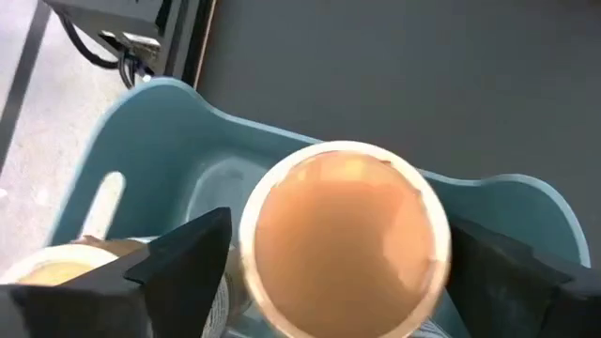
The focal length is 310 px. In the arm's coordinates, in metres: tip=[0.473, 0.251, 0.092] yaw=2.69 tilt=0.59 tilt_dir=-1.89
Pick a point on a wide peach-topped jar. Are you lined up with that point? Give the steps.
Wide peach-topped jar: at (343, 238)
Going straight down, the gripper lands at: (331, 225)
Gap right in the picture ~ 0.004 m
Gap up in the picture ~ -0.006 m
Picture right, in the arm's axes = (cos(yaw), sin(yaw)) = (cos(2.69), sin(2.69)) = (-0.900, 0.436)
Picture up, in the arm's axes = (-sin(yaw), cos(yaw)) = (-0.436, -0.900)
Move = gap right * picture right + gap up * picture up = 0.004 * (-0.900, 0.436) + (-0.006) * (-0.436, -0.900) = (-0.001, 0.007) m
Target = tip + move = (0.473, 0.251) + (-0.001, 0.007) = (0.472, 0.258) m
Distance to move = sqrt((-0.001)**2 + 0.007**2) = 0.007 m
Lined up (within 0.02 m)? 0.007 < 0.02, so yes
